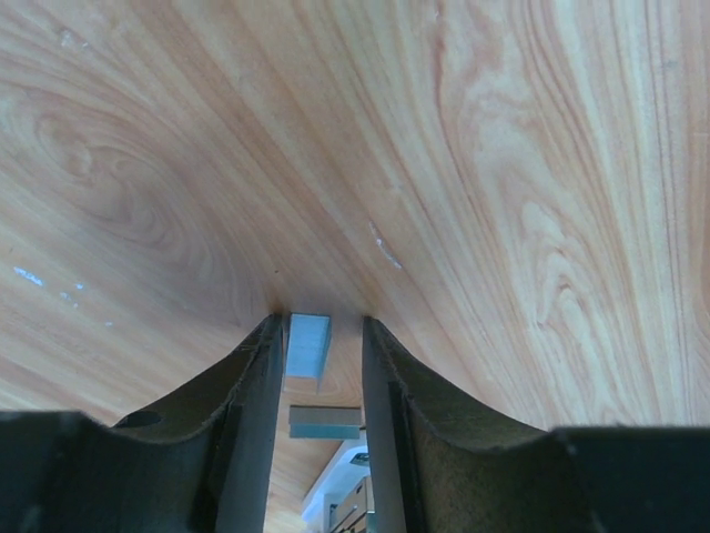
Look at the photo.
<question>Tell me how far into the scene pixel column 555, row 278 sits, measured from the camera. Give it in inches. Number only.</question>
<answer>5.4</answer>
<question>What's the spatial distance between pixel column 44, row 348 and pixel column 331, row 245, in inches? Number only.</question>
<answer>4.3</answer>
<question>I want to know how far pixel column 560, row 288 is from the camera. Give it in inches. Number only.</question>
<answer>5.5</answer>
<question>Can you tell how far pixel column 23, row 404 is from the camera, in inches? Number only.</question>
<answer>7.3</answer>
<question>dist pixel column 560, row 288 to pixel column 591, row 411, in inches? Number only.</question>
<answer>3.3</answer>
